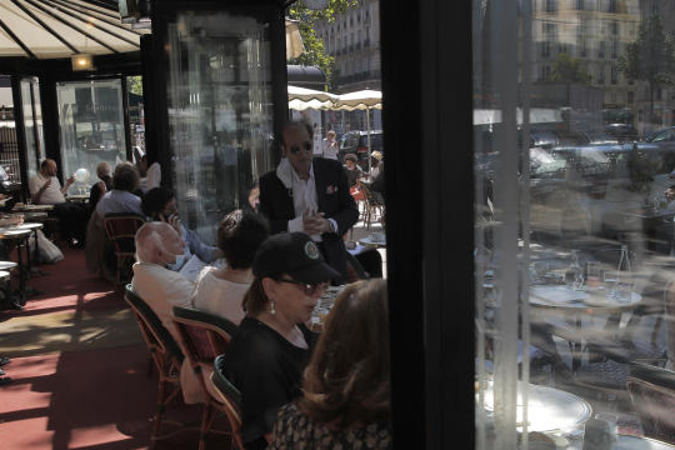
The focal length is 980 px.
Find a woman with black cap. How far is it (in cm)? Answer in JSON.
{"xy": [275, 330], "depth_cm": 353.9}
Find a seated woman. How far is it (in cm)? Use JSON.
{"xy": [343, 425], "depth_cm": 257.3}
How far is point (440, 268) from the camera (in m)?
1.828
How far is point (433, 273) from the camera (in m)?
1.826
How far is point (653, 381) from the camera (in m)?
2.091
